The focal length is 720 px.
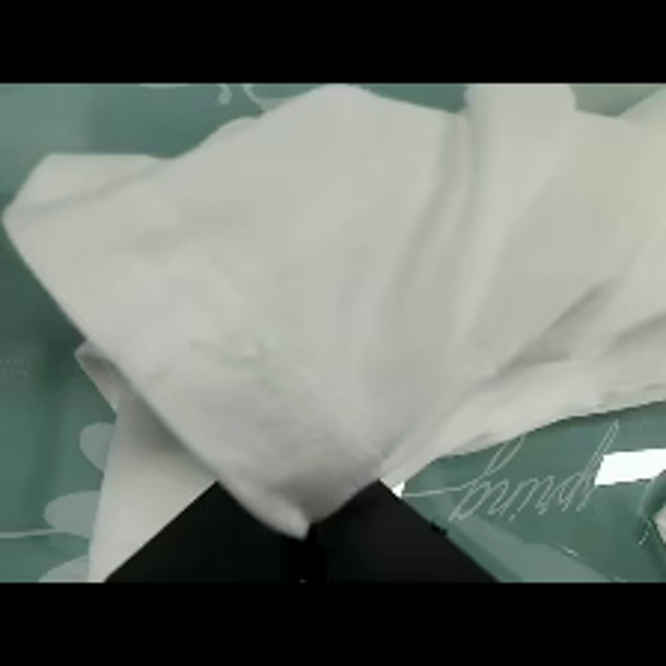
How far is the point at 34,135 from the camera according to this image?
0.15m

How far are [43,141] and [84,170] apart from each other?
0.041ft

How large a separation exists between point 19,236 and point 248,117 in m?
0.06

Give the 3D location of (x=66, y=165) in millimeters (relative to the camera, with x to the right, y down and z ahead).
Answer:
(-53, -39, 157)

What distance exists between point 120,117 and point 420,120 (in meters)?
0.09

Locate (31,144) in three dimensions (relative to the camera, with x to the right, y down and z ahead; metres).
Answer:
(-0.058, -0.042, 0.148)

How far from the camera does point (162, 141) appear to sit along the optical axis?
0.537 ft

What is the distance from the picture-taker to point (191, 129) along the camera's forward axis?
166 mm

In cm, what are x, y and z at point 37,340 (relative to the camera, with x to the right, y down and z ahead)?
(-6.3, -0.1, 16.4)

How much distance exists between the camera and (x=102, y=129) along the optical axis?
155 mm

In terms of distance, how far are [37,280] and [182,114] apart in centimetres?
5.0

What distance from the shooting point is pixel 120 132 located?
15.8cm

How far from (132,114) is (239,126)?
31 mm

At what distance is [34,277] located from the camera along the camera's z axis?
159 millimetres

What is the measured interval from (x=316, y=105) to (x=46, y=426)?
0.346 feet

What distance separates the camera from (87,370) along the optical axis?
0.566ft

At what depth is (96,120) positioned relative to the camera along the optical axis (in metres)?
0.15

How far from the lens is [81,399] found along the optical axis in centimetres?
17.5
